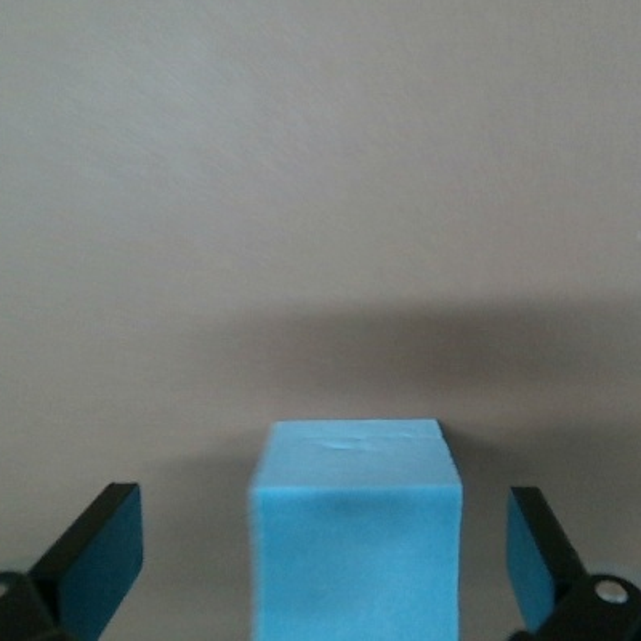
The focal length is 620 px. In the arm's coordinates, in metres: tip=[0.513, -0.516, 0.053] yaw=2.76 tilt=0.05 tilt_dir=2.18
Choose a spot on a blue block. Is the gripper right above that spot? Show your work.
Blue block: at (354, 529)
Spot straight below the gripper: (327, 482)
Gap right in the image ≈ 0.007 m
Gap up in the image ≈ -0.011 m
Image right, in the arm's axes = (cos(yaw), sin(yaw)) = (cos(2.76), sin(2.76)) = (-0.928, 0.372)
Image up, in the arm's axes = (-sin(yaw), cos(yaw)) = (-0.372, -0.928)
Move = gap right · image right + gap up · image up = 0.007 · (-0.928, 0.372) + (-0.011) · (-0.372, -0.928) = (-0.002, 0.013) m
Target = tip + move = (0.513, -0.516) + (-0.002, 0.013) = (0.511, -0.503) m
Distance to move = √((-0.002)² + 0.013²) = 0.013 m
Lined up (within 0.02 m)? 0.013 < 0.02, so yes
